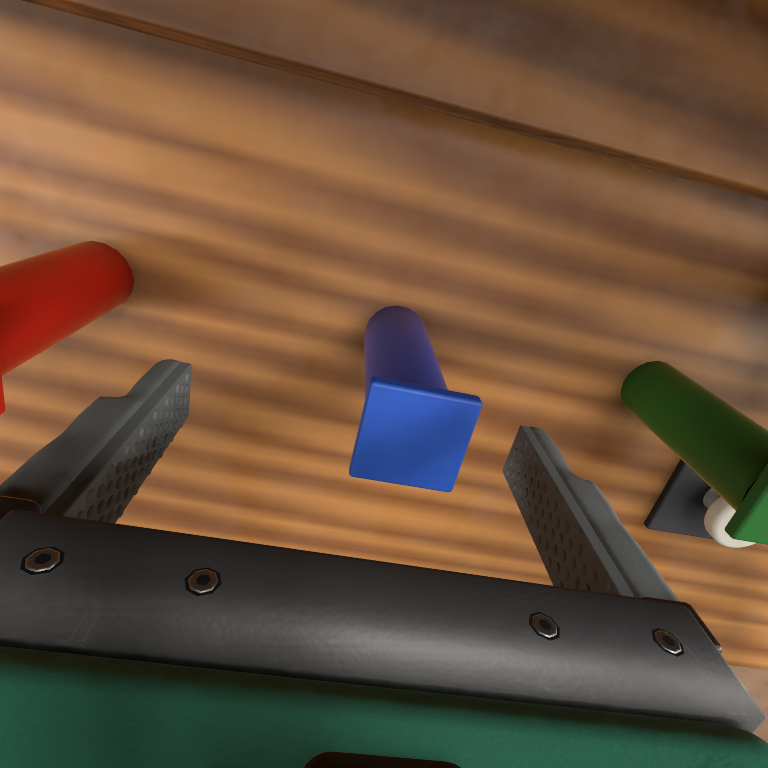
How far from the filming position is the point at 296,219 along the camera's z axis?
30.4cm

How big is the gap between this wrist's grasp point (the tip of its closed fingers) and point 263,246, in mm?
191

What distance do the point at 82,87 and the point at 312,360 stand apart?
0.206 metres

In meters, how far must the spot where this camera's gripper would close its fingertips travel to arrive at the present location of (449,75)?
0.188

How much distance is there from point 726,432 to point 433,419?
0.184m

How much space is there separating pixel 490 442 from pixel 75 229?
32.4 centimetres

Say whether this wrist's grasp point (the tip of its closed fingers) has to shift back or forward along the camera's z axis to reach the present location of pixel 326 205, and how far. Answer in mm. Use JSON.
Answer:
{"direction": "forward", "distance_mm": 137}

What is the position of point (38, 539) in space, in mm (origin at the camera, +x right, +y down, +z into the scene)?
(-48, 21, 66)

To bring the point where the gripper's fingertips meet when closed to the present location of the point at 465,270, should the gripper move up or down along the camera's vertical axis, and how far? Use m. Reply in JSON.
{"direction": "up", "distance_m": 0.089}

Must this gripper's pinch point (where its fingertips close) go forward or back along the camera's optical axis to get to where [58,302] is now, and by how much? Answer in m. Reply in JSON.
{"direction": "forward", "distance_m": 0.075}

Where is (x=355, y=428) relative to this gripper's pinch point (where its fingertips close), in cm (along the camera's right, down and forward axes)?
(-1.3, 2.2, 20.7)

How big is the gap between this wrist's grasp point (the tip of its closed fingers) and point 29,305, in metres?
0.171

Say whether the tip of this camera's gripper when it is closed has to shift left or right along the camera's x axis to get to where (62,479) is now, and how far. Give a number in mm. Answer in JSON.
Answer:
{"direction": "left", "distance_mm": 54}

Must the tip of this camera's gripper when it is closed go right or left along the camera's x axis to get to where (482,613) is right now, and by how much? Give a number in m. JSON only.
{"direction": "right", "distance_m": 0.024}

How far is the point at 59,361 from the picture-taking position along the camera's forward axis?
13.33 inches

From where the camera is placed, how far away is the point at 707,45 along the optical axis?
0.784 ft

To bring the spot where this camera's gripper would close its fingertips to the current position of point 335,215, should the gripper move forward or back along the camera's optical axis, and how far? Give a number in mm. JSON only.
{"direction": "forward", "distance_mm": 140}

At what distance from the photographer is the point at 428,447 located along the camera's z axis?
8.45 inches

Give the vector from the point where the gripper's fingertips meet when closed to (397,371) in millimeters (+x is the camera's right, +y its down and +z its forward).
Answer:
(16, -18, 66)

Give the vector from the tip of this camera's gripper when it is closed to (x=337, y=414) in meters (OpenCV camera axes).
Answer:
(-0.026, 0.011, 0.201)
